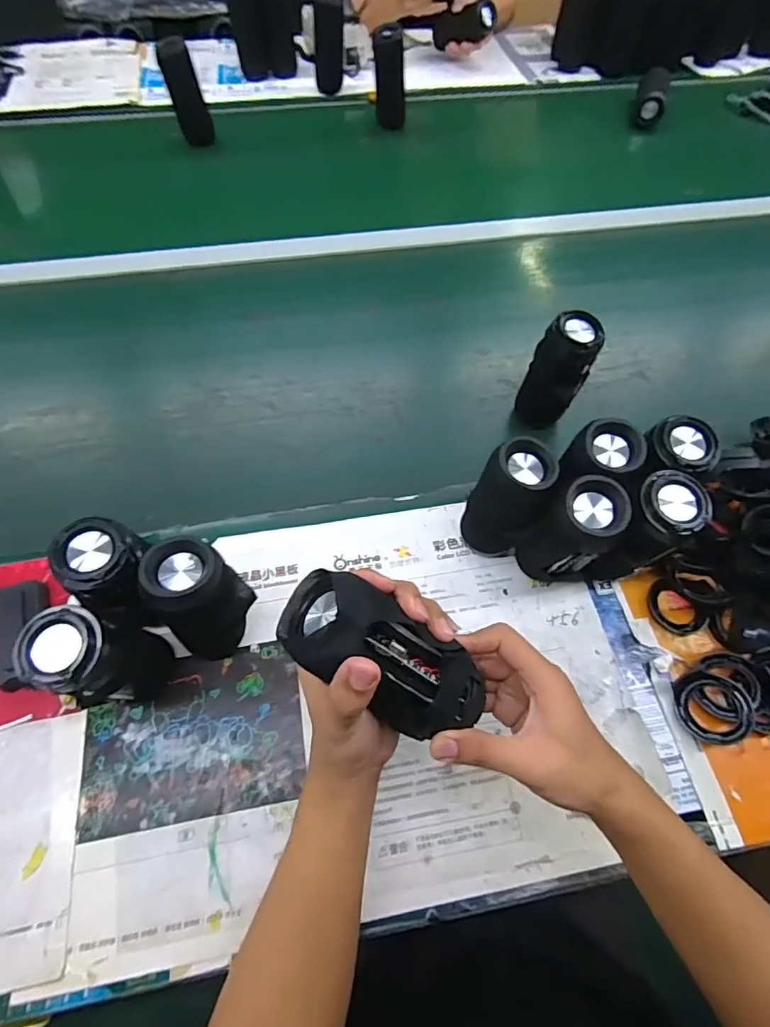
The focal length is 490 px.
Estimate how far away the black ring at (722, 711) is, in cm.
46.5
